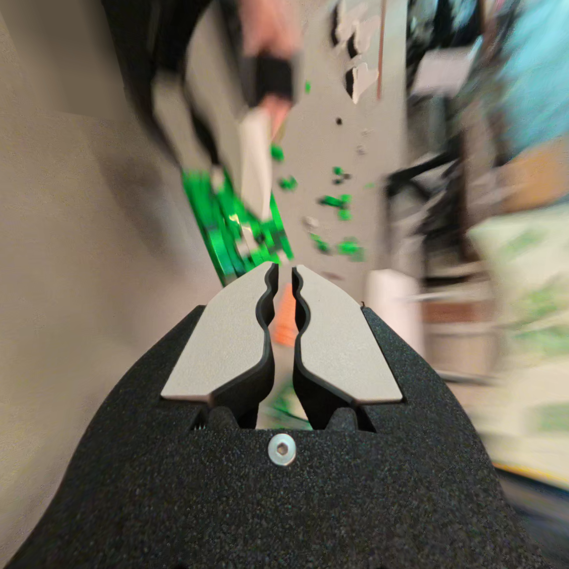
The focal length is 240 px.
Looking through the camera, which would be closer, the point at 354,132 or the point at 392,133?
the point at 354,132

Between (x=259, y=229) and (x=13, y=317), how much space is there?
0.503ft

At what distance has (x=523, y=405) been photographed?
0.968 ft

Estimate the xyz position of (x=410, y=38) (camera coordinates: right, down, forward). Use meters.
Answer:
(1.368, -2.674, 2.591)

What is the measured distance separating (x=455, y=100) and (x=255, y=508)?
17.391 ft

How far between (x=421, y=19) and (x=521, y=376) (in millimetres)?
4235

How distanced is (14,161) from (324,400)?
21.8cm

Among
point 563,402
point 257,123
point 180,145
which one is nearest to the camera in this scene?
point 257,123

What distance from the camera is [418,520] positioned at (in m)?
0.041

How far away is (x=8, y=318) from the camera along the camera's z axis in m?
0.138

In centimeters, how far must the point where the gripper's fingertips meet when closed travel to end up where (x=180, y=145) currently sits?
10.1

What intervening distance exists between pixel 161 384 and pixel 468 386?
2.146 feet

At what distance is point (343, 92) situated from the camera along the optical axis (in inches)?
16.03

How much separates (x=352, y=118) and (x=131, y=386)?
0.507 m

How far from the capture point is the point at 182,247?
0.679 ft

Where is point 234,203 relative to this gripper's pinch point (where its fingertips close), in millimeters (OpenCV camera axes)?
(-30, -40, 2)

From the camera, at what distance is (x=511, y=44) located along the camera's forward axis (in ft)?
8.775

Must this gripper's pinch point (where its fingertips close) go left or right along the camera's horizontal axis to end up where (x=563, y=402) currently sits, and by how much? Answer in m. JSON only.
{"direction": "right", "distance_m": 0.330}

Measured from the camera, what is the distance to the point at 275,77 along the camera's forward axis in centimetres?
13.3

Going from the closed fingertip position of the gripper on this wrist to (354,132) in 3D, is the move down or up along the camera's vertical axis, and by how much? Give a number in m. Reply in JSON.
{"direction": "up", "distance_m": 0.260}

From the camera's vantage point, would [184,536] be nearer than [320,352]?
Yes

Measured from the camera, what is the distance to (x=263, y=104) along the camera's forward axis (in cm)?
13.6

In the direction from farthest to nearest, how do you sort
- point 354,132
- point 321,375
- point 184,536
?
point 354,132 → point 321,375 → point 184,536

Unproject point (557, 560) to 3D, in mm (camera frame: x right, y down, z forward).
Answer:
(504, 510, 441)

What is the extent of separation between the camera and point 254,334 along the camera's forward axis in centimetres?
8.1

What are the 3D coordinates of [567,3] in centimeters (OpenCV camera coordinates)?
(367.4, -365.5, 310.4)

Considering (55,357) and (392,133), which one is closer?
(55,357)
